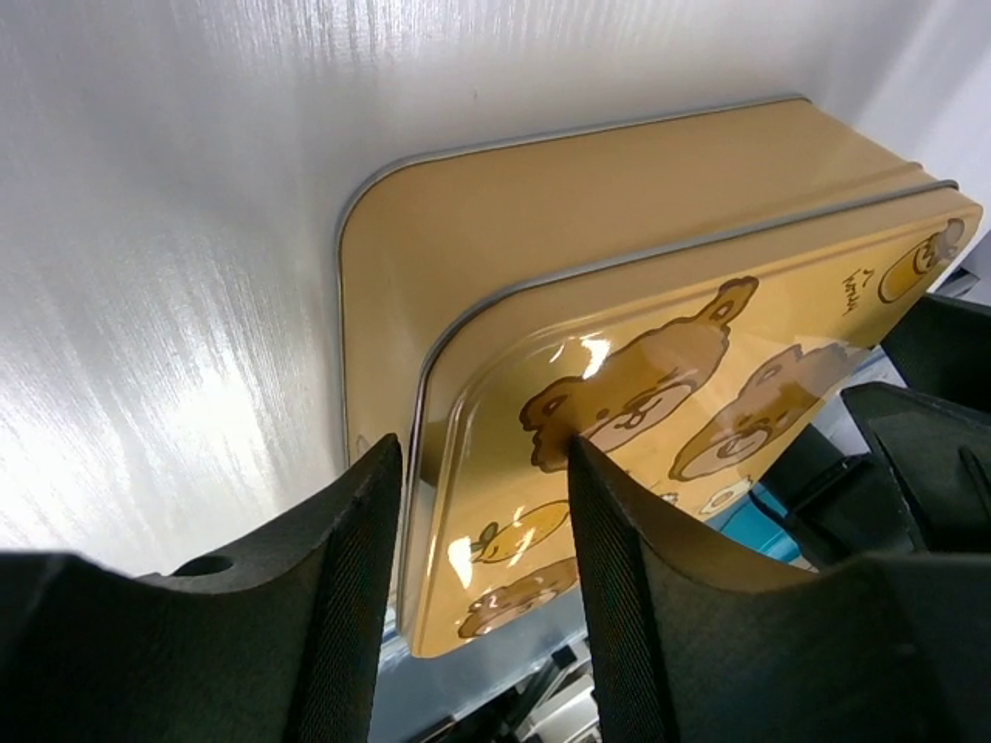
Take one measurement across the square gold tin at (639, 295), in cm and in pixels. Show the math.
Physical span ~ 19.3 cm
Endpoints: (348, 448), (902, 159)
Apparent span = sqrt((902 - 348)**2 + (448 - 159)**2) = 625 px
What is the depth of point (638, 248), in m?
0.131
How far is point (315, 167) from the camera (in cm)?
12.8
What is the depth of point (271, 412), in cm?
17.6
